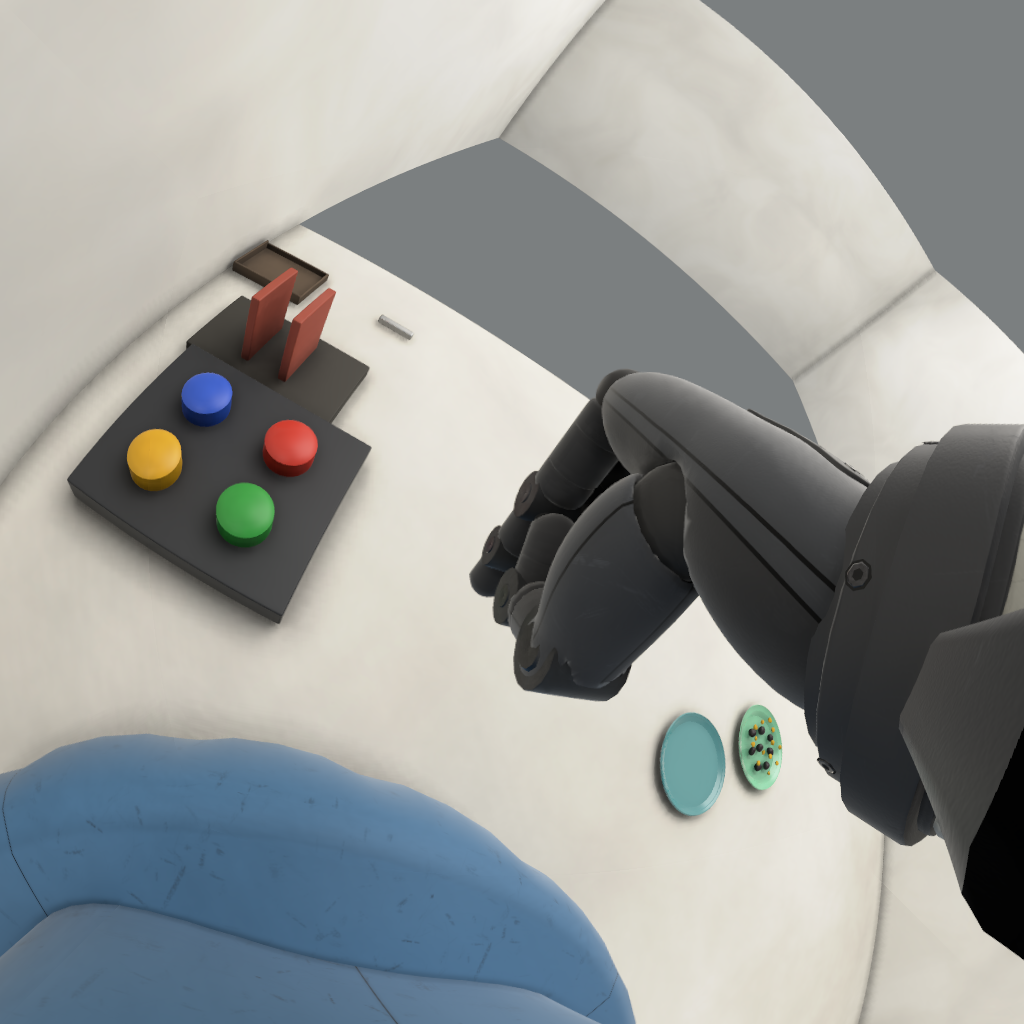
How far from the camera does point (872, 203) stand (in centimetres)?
135.1

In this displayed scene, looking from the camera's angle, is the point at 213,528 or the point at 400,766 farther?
the point at 400,766

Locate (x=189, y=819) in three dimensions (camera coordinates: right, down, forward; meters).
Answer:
(-0.154, 0.147, 0.149)

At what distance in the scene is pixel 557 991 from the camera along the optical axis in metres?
0.178

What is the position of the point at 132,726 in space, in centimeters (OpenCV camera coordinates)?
(-32.5, 18.4, 27.3)

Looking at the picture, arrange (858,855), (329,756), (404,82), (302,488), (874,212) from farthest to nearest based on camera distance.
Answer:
1. (874,212)
2. (858,855)
3. (404,82)
4. (302,488)
5. (329,756)

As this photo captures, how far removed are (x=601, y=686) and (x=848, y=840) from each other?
1.266 m

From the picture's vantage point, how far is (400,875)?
0.185 metres

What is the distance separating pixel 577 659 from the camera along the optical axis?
0.324ft

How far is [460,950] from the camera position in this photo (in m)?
0.174

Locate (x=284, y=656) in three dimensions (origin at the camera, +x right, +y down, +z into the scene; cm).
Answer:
(-21.3, 13.5, 38.4)

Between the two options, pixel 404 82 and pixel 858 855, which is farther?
pixel 858 855

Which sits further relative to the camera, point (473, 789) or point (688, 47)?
point (688, 47)

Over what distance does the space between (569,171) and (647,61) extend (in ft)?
2.153

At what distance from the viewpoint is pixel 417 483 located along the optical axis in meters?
0.559

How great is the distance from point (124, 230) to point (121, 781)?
47.3cm

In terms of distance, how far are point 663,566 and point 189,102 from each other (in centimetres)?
53.8

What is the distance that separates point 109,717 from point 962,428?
1.641 ft

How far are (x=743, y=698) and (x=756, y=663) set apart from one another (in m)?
0.810

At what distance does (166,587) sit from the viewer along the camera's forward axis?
1.132 ft

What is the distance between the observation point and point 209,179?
1.168ft

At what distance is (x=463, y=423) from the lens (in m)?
0.649

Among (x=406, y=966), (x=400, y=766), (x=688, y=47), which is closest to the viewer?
(x=406, y=966)
